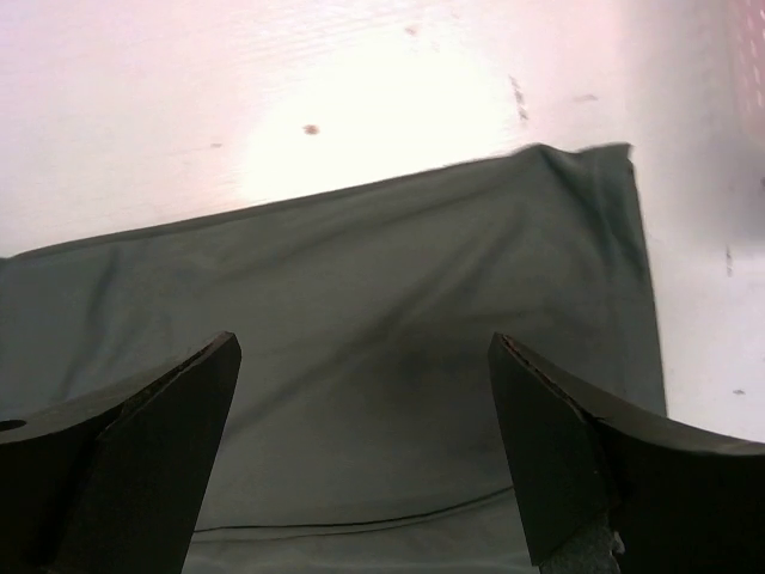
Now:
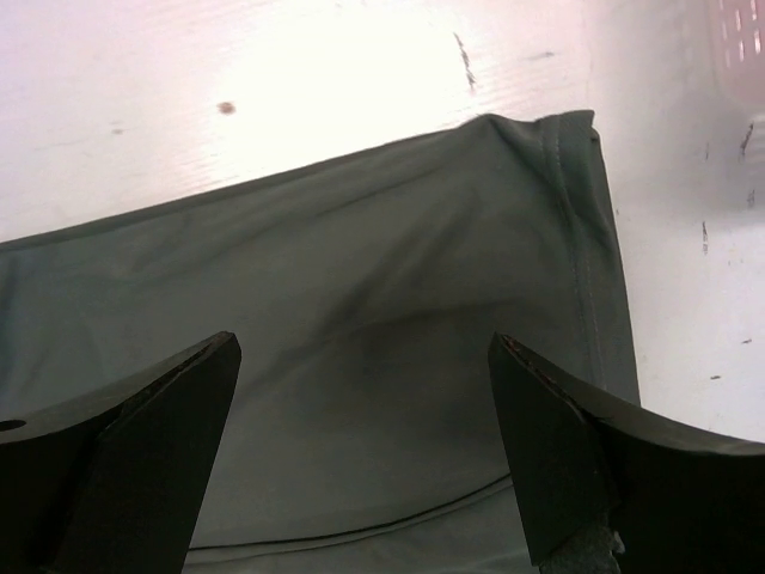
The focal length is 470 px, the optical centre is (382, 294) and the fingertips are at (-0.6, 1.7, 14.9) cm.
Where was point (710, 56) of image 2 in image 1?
[734, 104]
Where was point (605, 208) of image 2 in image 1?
[638, 230]
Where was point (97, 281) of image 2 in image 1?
[184, 272]
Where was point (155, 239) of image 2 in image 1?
[239, 238]
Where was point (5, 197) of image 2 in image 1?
[115, 196]
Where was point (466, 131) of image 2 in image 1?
[518, 158]
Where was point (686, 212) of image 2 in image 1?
[713, 238]
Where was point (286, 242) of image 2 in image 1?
[355, 246]
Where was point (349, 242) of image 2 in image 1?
[410, 249]
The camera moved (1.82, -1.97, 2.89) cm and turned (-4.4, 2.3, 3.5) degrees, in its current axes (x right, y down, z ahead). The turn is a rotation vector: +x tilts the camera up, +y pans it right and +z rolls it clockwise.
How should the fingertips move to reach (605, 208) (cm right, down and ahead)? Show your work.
Match in image 1: (638, 230)
Lens distortion: small
Corrected for the turn = (638, 230) rotated by (4.4, -2.3, -3.5) degrees = (612, 180)
Disparity in y = 180 - 208 = -28 px
Pixels from centre = 180 - 294 = -114 px
Depth = (focal length * move down - pixels from centre * move ahead) / disparity = (470 * (-1.97) - (-114) * 2.89) / (-28) = (-925.9 - (-329.46)) / (-28) = -596.44 / (-28) = 21.3 cm
Right of the camera = (x - centre x) * depth / focal length = (605 - 382) * 21.3 / 470 = 10.1 cm
Down from the camera = (y - centre y) * depth / focal length = (208 - 294) * 21.3 / 470 = -3.9 cm
Offset = (right, down, depth) - fingertips = (10.1, -3.9, 21.3) - (-0.6, 1.7, 14.9) = (10.7, -5.6, 6.4) cm
Is that point where the fingertips would close? no
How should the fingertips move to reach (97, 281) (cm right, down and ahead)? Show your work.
Match in image 1: (184, 272)
Lens distortion: small
Corrected for the turn = (184, 272) rotated by (4.4, -2.3, -3.5) degrees = (158, 248)
Disparity in x = 158 - 97 = 61 px
Pixels from centre = 158 - 382 = -224 px
Depth = (focal length * move right - pixels from centre * move ahead) / disparity = (470 * 1.82 - (-224) * 2.89) / 61 = (855.4 - (-647.36)) / 61 = 1502.76 / 61 = 24.6 cm
Right of the camera: about -15.1 cm
Down from the camera: about -0.7 cm
Offset = (right, down, depth) - fingertips = (-15.1, -0.7, 24.6) - (-0.6, 1.7, 14.9) = (-14.5, -2.4, 9.7) cm
Is that point where the fingertips would close? no
